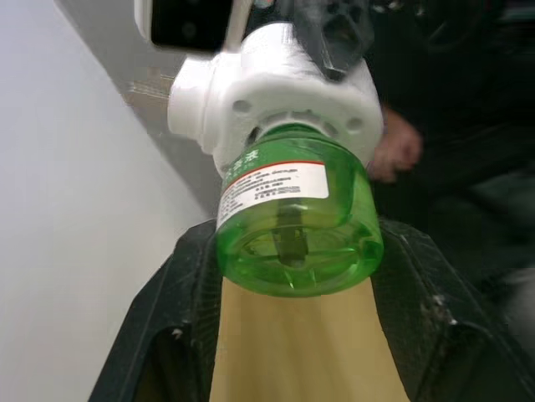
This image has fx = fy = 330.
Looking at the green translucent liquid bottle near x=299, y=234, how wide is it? ~3.8 cm
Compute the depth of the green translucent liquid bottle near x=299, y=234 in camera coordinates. ~7.3 cm
